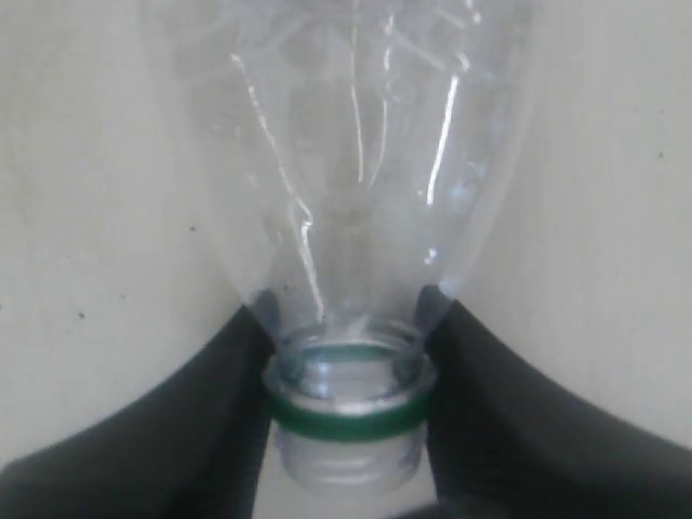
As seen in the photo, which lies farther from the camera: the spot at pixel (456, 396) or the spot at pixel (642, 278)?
spot at pixel (642, 278)
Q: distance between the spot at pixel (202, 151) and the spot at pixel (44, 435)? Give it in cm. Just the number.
8.0
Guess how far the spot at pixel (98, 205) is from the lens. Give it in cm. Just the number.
12.8
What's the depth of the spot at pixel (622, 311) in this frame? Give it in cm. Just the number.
13.4
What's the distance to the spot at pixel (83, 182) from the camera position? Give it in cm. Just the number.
12.7
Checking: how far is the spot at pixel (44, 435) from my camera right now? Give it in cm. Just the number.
13.2
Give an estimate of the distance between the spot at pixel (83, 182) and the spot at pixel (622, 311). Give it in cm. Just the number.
13.5
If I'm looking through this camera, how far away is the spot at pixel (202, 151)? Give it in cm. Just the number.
13.9
